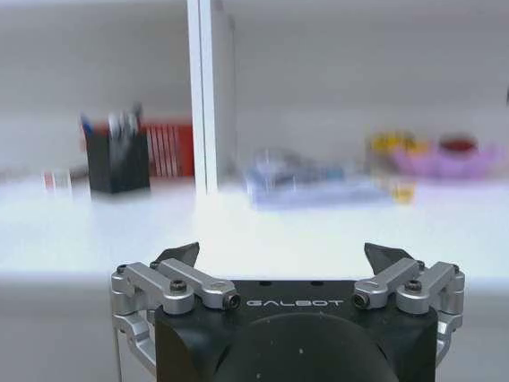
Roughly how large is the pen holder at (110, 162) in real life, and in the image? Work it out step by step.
Actual size ≈ 9.7 cm
Endpoints: (88, 164), (148, 161)
Size in the image = √((148 − 88)² + (164 − 161)²) = 60 px
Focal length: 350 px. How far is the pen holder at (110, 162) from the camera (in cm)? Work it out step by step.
Distance from the camera = focal length × actual size / size in the image = 350 × 9.7 / 60 = 56.6 cm
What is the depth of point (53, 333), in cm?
31.9
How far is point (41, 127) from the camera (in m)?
0.850
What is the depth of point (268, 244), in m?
0.362
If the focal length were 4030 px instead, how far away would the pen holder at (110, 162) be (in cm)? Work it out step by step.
Distance from the camera = focal length × actual size / size in the image = 4030 × 9.7 / 60 = 651.5 cm
